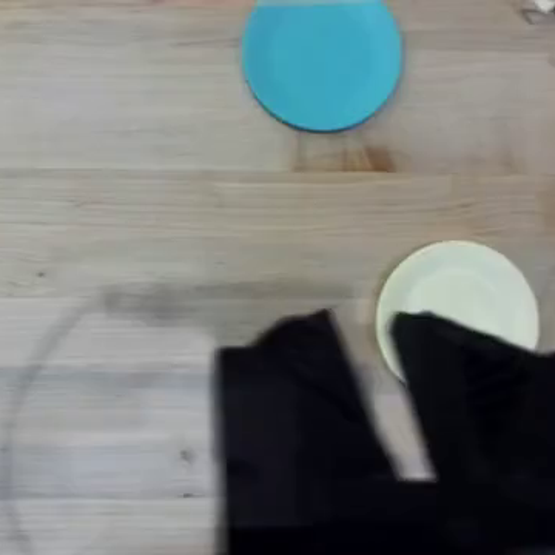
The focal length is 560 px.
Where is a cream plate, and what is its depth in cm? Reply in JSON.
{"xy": [458, 293], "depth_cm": 40.1}
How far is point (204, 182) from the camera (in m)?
0.400
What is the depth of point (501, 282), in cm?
40.2
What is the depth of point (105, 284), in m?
0.393
